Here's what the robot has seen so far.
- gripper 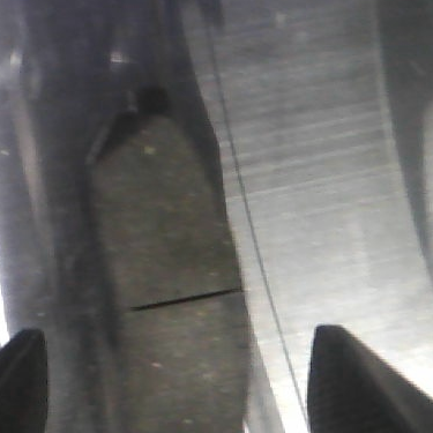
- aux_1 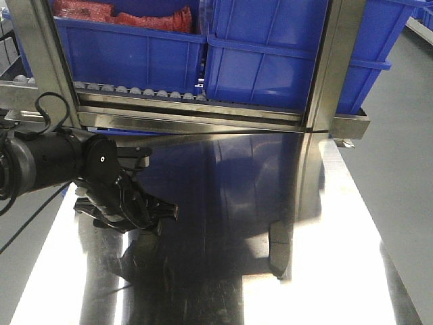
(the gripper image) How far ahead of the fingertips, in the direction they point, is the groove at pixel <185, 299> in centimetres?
4.4
